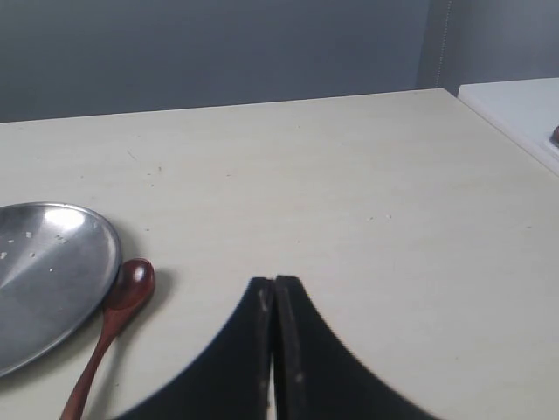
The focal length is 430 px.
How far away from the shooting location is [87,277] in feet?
1.190

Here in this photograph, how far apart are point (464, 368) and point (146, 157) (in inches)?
16.36

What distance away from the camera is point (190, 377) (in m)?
0.070

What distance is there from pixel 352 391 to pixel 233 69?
89.7 centimetres

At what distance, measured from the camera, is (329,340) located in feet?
0.274

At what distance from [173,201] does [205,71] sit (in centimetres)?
51.5

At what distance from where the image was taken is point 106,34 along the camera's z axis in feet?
2.722

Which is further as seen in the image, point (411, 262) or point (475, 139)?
point (475, 139)

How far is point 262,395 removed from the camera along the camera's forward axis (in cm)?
6.5

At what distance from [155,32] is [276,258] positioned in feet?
2.080

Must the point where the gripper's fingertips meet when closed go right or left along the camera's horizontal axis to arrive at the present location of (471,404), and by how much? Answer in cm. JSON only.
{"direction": "right", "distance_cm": 12.2}

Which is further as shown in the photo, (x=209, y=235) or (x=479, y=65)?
(x=479, y=65)

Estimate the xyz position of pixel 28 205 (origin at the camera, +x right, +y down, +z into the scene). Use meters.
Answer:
(-0.245, 0.012, 0.427)

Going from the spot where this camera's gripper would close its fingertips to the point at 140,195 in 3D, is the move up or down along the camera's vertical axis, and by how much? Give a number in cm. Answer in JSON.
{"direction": "up", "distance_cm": 2.9}

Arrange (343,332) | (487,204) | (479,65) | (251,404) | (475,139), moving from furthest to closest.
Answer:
1. (479,65)
2. (475,139)
3. (487,204)
4. (343,332)
5. (251,404)

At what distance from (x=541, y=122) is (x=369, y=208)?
31.2cm

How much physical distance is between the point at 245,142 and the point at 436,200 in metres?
0.250

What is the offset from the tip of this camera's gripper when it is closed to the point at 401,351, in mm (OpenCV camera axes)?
(88, 80, 186)

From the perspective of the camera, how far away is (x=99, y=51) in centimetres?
84.5

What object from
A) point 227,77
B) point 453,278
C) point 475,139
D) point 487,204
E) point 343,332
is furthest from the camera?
point 227,77

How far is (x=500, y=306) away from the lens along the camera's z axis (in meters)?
0.337

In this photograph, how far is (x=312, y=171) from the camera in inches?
19.94

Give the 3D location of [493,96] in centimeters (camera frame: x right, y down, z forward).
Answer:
(32.5, -14.4, 65.3)

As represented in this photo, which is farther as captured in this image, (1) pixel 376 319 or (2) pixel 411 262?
(2) pixel 411 262

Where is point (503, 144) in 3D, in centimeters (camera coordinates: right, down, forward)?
(28.3, -6.0, 54.5)

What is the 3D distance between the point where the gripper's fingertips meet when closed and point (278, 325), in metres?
0.028

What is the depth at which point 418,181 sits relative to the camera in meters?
0.483
